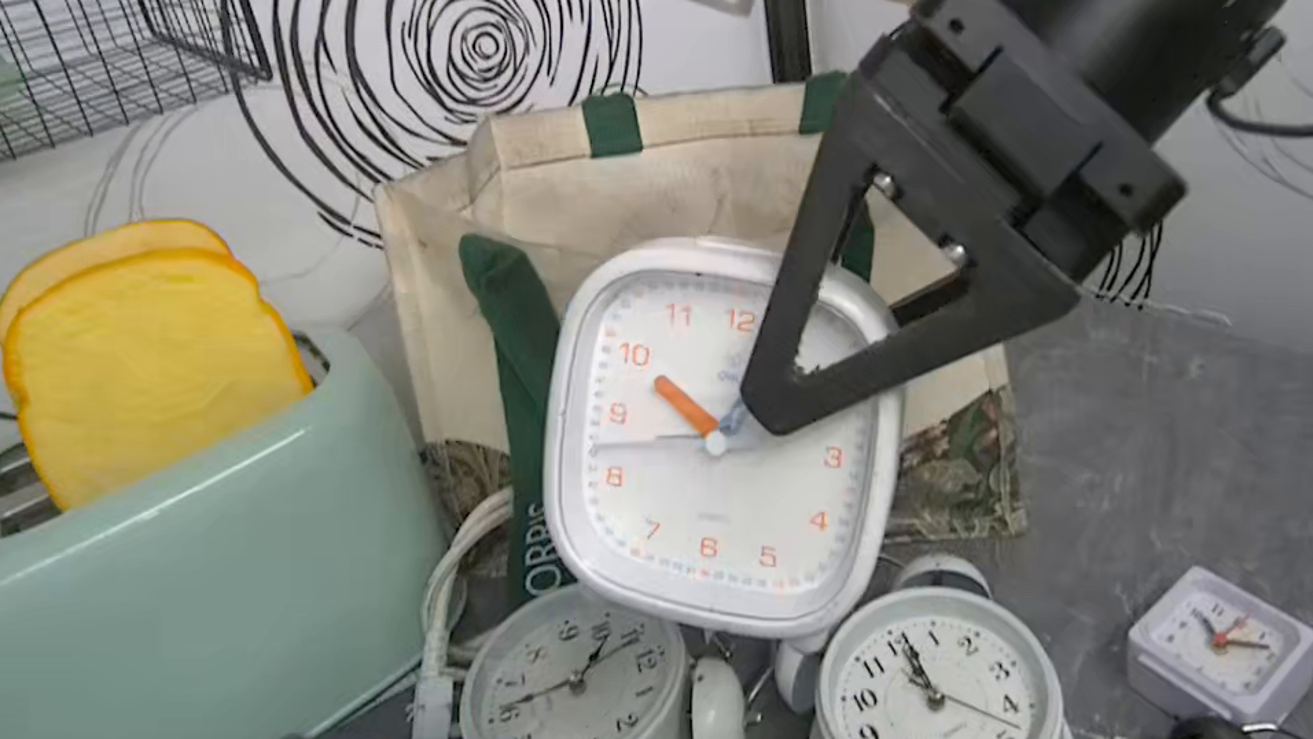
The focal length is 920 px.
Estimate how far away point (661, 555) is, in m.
0.251
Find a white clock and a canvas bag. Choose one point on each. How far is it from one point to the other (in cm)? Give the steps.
White clock: pixel (587, 692), depth: about 42.3 cm
Canvas bag: pixel (577, 183), depth: about 60.0 cm
Offset in the image plane: about 23.4 cm
Depth offset = 60.0 - 42.3 = 17.7 cm
Total distance = sqrt(offset in the image plane^2 + depth offset^2) = sqrt(23.4^2 + 17.7^2) = 29.3 cm
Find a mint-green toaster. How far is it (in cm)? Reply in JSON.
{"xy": [74, 664], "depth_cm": 37.8}
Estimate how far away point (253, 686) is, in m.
0.428
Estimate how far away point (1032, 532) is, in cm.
52.6
